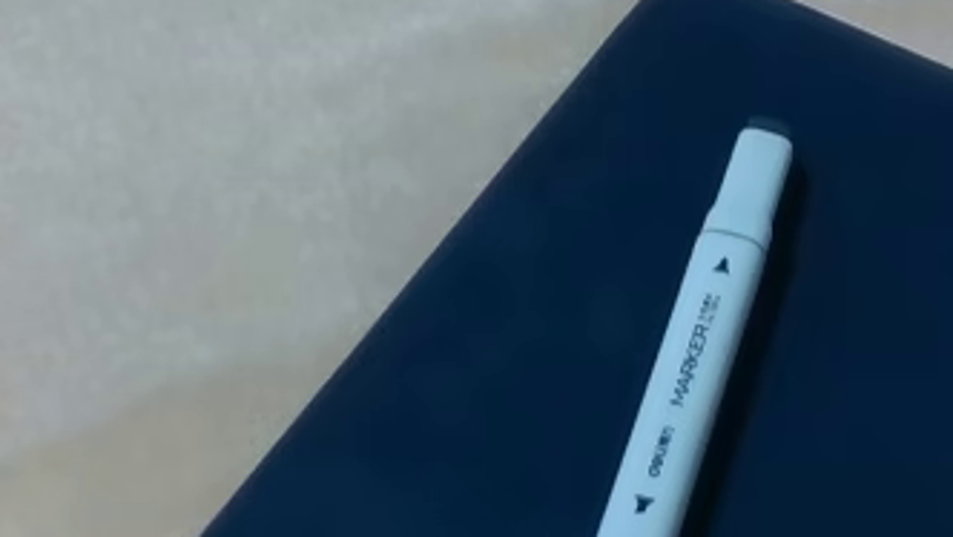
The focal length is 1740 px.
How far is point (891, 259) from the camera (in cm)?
39.7
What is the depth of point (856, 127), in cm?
41.6
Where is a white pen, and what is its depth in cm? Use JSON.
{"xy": [638, 535], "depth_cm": 34.8}
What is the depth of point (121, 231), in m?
0.41
